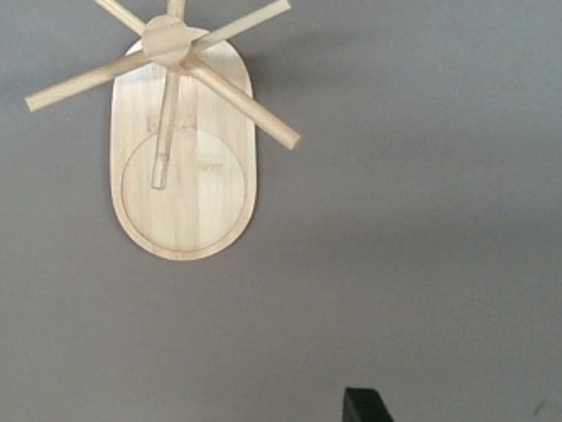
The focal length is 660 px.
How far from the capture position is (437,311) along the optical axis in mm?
672

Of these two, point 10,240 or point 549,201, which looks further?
point 549,201

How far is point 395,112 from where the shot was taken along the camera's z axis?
630 mm

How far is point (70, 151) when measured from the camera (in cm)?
59.8

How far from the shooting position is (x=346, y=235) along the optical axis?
0.65 m

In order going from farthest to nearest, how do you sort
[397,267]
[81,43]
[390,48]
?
[397,267] > [390,48] > [81,43]

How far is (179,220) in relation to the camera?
0.61 m

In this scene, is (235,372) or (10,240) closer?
(10,240)

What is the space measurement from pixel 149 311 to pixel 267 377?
13.5 cm

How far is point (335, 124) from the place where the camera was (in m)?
0.62

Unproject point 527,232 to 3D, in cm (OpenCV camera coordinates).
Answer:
(23.4, 1.9, 66.7)

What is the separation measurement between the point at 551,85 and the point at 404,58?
0.462 feet

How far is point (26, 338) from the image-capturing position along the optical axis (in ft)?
2.06

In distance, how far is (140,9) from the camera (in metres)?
0.58

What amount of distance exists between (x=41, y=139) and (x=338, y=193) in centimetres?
28.7

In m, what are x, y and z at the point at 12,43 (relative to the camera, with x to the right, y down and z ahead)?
(-0.248, -0.156, 0.572)

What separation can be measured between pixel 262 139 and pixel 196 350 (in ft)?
0.72

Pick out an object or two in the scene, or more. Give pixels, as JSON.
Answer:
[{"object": "rack", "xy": [178, 164]}]
